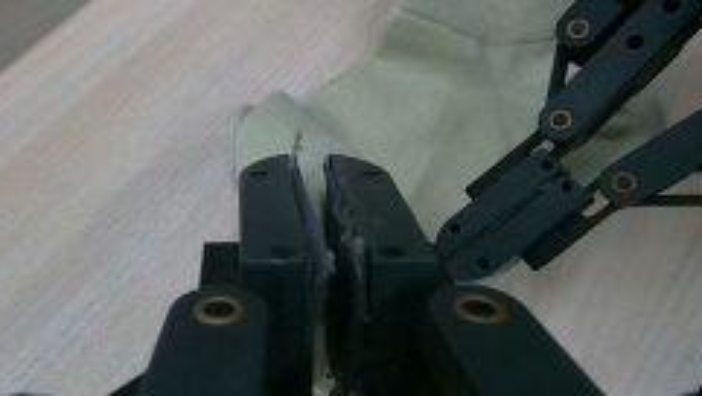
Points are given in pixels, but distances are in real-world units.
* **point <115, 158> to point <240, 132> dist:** 39 millimetres.
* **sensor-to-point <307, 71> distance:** 208 millimetres.
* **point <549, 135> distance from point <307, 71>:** 82 millimetres.
